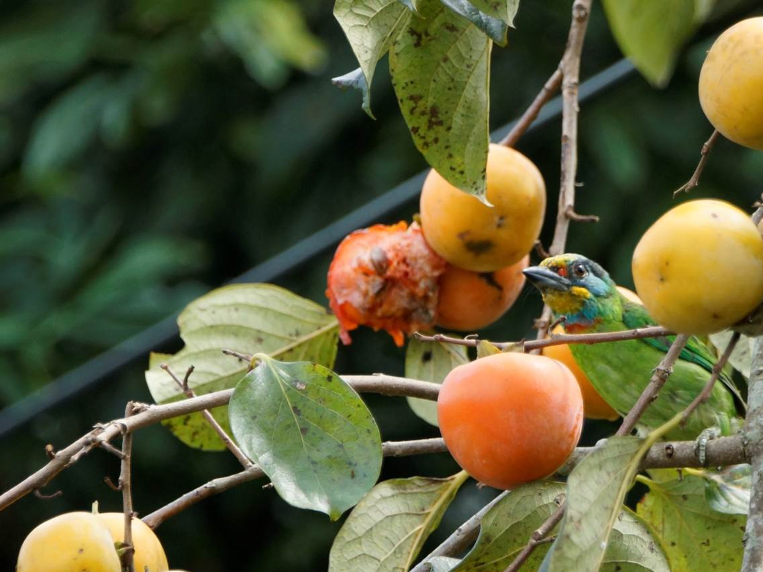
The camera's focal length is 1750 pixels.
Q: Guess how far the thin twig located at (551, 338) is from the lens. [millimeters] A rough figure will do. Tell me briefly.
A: About 913 millimetres.
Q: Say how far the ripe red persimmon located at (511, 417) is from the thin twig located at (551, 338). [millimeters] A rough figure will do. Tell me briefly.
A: About 104 millimetres apart.
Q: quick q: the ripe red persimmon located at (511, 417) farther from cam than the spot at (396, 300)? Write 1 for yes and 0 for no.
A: 0
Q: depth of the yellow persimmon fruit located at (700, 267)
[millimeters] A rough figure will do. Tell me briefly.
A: I'd say 773 millimetres.
